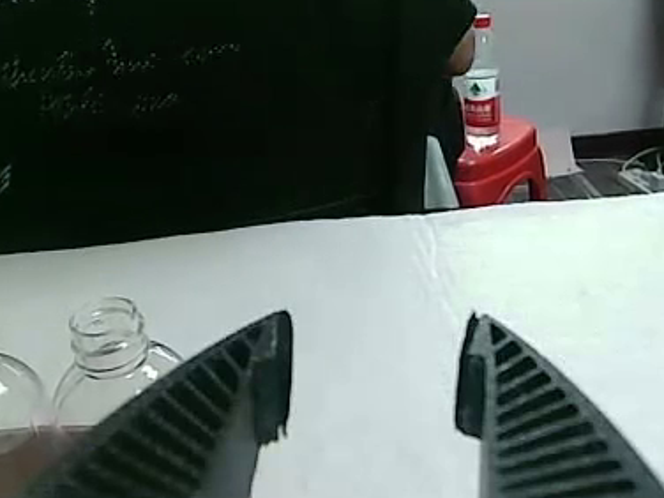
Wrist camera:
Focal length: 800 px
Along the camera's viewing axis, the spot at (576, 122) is 6 feet out.
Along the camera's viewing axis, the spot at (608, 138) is 7 feet out.
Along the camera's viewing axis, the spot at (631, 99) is 6 feet out.
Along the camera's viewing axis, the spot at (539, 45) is 6 feet out.
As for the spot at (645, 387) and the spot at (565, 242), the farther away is the spot at (565, 242).
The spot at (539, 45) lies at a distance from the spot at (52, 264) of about 5 feet.
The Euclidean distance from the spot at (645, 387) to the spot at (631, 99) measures 6 feet.
